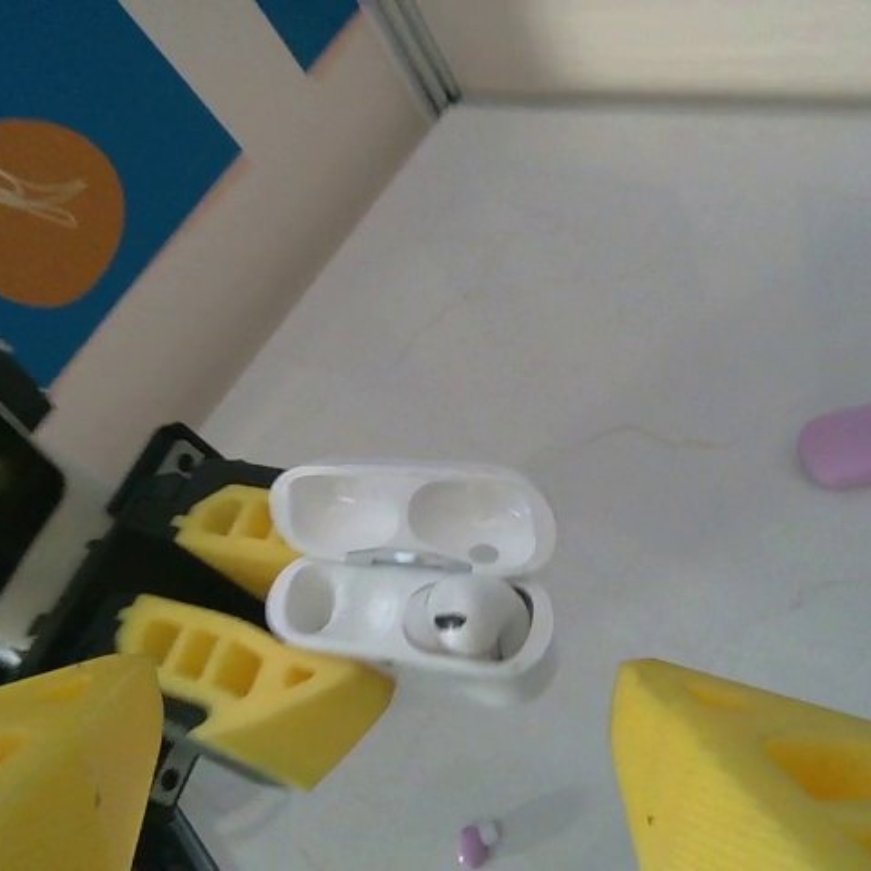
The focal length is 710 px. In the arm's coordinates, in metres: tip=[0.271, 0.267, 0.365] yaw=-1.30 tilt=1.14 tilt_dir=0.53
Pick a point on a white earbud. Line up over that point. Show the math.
White earbud: pixel (474, 616)
Where the gripper would land: (735, 864)
Offset right in the image ≈ -0.001 m
Offset up in the image ≈ 0.023 m
Image right, in the arm's axes = (cos(yaw), sin(yaw)) = (cos(-1.30), sin(-1.30)) = (0.267, -0.964)
Image up, in the arm's axes = (-sin(yaw), cos(yaw)) = (0.964, 0.267)
Move = offset right × image right + offset up × image up = -0.001 × (0.267, -0.964) + 0.023 × (0.964, 0.267) = (0.022, 0.007) m
New position = tip + move = (0.271, 0.267) + (0.022, 0.007) = (0.293, 0.274) m
Length of the move = √(0.022² + 0.007²) = 0.023 m
Lined up to begin with (within 0.02 m)? 0.023 ≥ 0.02, so no
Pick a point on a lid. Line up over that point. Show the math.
Lid: pixel (429, 516)
Where the gripper would land: (735, 864)
Offset right in the image ≈ -0.008 m
Offset up in the image ≈ 0.044 m
Image right, in the arm's axes = (cos(yaw), sin(yaw)) = (cos(-1.30), sin(-1.30)) = (0.267, -0.964)
Image up, in the arm's axes = (-sin(yaw), cos(yaw)) = (0.964, 0.267)
Move = offset right × image right + offset up × image up = -0.008 × (0.267, -0.964) + 0.044 × (0.964, 0.267) = (0.040, 0.019) m
New position = tip + move = (0.271, 0.267) + (0.040, 0.019) = (0.311, 0.286) m
Length of the move = √(0.040² + 0.019²) = 0.044 m
Lined up to begin with (within 0.02 m)? 0.044 ≥ 0.02, so no
